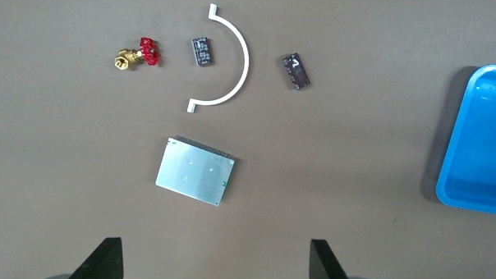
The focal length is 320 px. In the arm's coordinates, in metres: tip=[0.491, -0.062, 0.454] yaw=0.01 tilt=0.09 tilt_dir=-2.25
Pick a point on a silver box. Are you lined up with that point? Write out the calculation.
Silver box: pixel (195, 170)
Where the gripper would land: (244, 130)
Gap right in the image ≈ -0.092 m
Gap up in the image ≈ -0.069 m
Image right, in the arm's axes = (cos(yaw), sin(yaw)) = (cos(0.01), sin(0.01)) = (1.000, 0.010)
Image up, in the arm's axes = (-sin(yaw), cos(yaw)) = (-0.010, 1.000)
Move = gap right * image right + gap up * image up = -0.092 * (1.000, 0.010) + (-0.069) * (-0.010, 1.000) = (-0.091, -0.070) m
Target = tip + move = (0.491, -0.062) + (-0.091, -0.070) = (0.400, -0.132) m
Length of the move = sqrt((-0.091)^2 + (-0.070)^2) = 0.115 m
Lined up (within 0.02 m)? 0.115 >= 0.02, so no
